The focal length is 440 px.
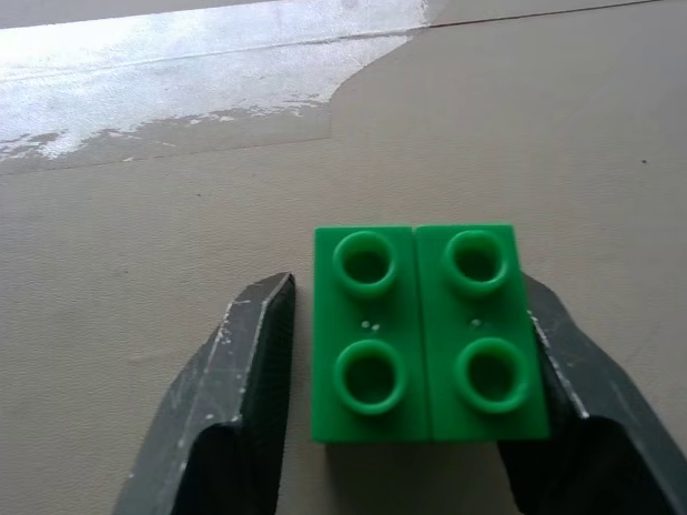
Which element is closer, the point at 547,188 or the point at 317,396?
the point at 317,396

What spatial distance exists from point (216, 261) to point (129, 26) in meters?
0.104

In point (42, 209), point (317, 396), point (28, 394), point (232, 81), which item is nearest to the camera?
point (317, 396)

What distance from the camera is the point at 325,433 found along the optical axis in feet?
0.213

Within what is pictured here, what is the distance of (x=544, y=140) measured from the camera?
0.402ft

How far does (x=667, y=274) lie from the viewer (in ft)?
0.344

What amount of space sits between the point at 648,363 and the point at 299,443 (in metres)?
0.078

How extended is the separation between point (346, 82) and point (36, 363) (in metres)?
0.112

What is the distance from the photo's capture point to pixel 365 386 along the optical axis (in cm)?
6.6

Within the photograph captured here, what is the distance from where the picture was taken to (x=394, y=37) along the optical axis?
0.478 ft

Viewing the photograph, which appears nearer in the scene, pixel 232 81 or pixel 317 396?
pixel 317 396

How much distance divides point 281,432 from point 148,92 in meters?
0.115

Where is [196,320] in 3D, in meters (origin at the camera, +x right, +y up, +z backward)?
(-0.033, -0.014, -0.099)

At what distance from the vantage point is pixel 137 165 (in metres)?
0.123

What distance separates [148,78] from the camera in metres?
0.141

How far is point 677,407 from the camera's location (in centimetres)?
9.1

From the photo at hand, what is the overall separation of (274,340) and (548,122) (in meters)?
0.101

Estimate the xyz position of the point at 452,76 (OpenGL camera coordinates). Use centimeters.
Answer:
(3.4, 5.7, -13.6)

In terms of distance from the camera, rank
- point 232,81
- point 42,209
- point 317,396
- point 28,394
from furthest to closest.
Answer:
point 232,81
point 42,209
point 28,394
point 317,396

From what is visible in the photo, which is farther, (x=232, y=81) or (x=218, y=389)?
(x=232, y=81)

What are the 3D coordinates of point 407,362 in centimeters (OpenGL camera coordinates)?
(1.0, -1.6, -6.7)

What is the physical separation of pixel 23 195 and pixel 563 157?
0.149 meters

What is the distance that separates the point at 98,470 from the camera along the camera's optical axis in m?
0.085
